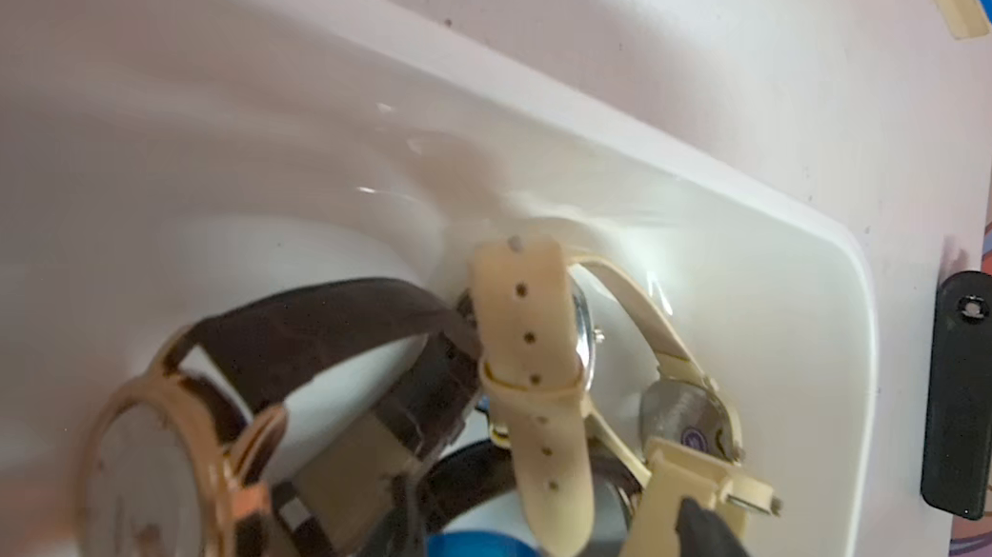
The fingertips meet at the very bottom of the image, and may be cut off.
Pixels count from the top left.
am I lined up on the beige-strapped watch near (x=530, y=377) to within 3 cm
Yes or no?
yes

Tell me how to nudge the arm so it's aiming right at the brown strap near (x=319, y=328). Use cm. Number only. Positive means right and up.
(-3.6, 2.2)

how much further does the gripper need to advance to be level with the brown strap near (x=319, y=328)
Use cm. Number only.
2.0

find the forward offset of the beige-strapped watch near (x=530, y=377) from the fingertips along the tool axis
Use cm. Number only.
1.6

